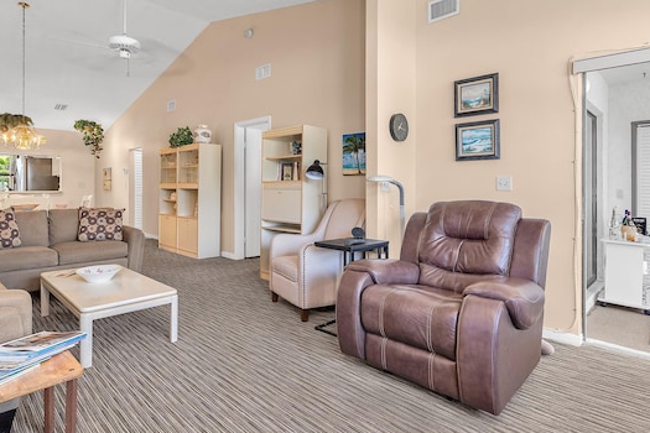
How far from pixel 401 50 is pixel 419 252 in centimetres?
200

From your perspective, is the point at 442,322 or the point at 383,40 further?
the point at 383,40

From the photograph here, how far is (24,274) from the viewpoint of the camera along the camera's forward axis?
12.7 feet

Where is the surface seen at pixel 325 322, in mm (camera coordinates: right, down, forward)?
(-1, 924, 3440)

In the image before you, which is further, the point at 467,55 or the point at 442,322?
the point at 467,55

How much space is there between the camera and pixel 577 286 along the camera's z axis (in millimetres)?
2979

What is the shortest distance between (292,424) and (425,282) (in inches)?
51.2

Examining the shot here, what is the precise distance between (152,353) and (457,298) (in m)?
2.09

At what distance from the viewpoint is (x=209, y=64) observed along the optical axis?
6.52 meters

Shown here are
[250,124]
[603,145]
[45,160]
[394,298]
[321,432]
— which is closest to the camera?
[321,432]

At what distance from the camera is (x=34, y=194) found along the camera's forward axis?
30.7 ft

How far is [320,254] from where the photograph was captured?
11.5 feet

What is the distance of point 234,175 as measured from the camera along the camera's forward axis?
243 inches

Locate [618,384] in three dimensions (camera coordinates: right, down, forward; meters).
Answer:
(1.74, 1.00, 2.36)

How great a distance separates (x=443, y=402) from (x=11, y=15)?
23.8 ft

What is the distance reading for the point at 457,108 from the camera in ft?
11.5

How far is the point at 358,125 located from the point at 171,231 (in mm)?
4244

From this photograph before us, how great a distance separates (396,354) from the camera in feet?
7.45

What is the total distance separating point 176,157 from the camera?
272 inches

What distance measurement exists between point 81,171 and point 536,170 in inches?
432

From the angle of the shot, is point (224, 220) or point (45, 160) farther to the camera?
point (45, 160)

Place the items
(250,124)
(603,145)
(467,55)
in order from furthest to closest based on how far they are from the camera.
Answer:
(250,124)
(603,145)
(467,55)

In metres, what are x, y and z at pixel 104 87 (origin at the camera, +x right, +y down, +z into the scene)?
(-4.50, -2.64, 7.95)
